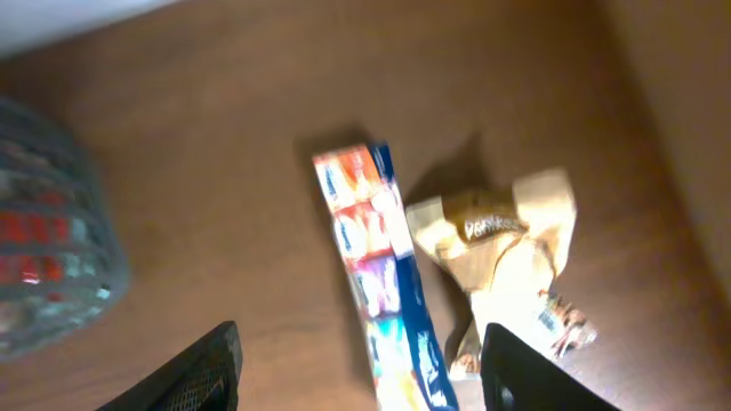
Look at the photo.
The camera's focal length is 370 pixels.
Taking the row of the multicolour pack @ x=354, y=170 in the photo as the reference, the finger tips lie below it.
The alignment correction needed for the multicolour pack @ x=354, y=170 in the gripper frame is 0.9 centimeters left and 4.6 centimeters down.
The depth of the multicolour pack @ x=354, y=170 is 35.3 centimeters.
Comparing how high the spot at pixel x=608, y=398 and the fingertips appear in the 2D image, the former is lower.
